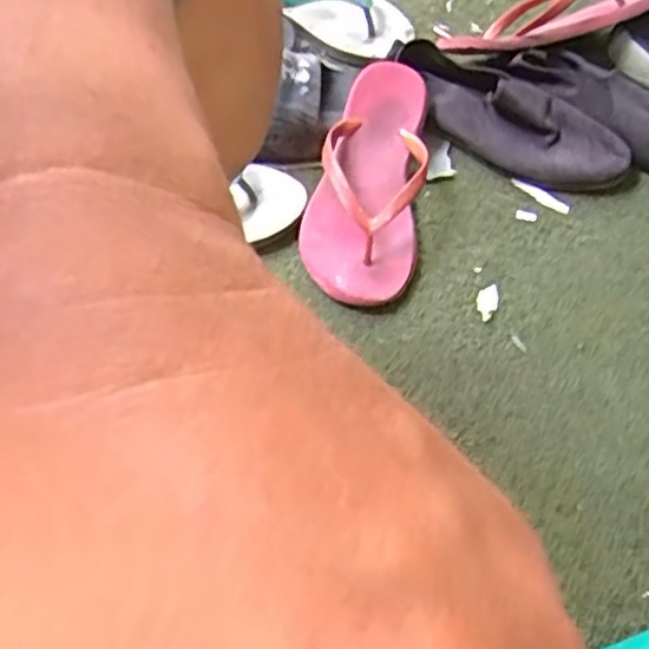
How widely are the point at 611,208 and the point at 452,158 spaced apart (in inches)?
6.13

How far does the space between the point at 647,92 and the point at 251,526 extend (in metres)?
0.788

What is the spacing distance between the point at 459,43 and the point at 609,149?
187mm

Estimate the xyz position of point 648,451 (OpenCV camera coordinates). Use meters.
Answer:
(0.236, 0.092, 0.524)

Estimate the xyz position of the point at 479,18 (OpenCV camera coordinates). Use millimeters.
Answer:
(176, -341, 860)

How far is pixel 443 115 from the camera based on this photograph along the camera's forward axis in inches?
28.39

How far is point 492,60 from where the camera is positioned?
743mm

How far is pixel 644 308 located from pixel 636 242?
0.070 m

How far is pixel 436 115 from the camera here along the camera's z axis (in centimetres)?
72.8

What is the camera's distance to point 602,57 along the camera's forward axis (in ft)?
2.554

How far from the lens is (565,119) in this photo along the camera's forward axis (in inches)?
27.59

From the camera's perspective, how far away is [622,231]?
25.42 inches

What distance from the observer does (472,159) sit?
71.9 cm

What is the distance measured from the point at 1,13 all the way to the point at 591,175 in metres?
0.637

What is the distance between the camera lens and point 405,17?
0.854 metres

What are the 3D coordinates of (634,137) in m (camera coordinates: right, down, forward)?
(0.287, -0.173, 0.689)

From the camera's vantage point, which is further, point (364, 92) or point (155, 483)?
point (364, 92)

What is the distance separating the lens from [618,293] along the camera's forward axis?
0.613m
